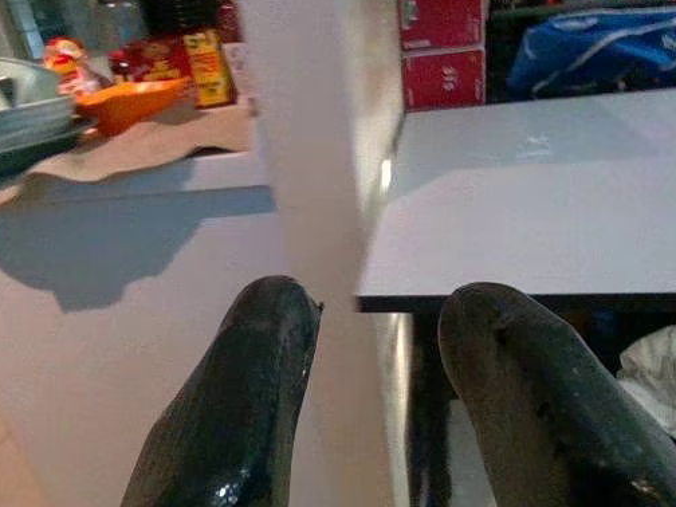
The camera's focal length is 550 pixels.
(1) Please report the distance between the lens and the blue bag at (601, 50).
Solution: 96.5 cm.
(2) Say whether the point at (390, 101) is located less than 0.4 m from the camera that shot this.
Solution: No.
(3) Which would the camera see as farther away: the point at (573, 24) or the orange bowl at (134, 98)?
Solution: The point at (573, 24).
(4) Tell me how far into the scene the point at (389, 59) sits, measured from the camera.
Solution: 81.1 cm.
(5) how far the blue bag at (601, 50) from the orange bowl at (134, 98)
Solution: 78.7 cm.
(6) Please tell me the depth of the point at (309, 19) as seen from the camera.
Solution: 44.4 cm.
